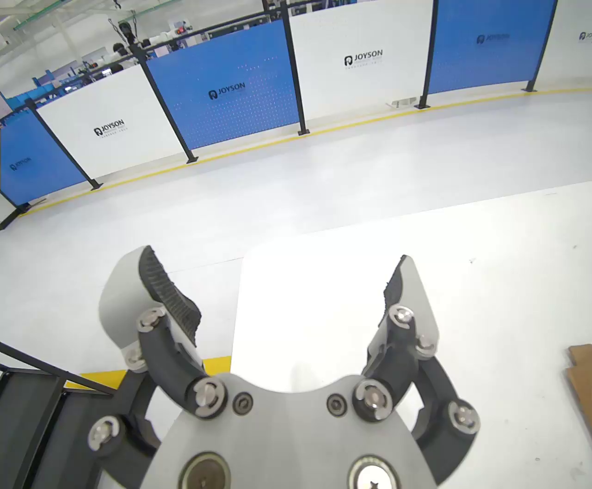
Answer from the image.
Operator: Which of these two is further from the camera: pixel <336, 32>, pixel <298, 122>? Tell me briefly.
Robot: Pixel <298, 122>, I'd say.
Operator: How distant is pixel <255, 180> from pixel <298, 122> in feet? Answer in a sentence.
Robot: It comes to 3.2 feet.
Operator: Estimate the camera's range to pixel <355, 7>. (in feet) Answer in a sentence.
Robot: It's 5.9 feet away.
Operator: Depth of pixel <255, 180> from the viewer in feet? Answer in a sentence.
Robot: I'd say 6.8 feet.
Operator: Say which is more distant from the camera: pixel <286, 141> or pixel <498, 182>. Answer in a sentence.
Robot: It's pixel <286, 141>.
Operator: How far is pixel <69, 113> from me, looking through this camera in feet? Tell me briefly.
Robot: Maybe 7.0 feet.
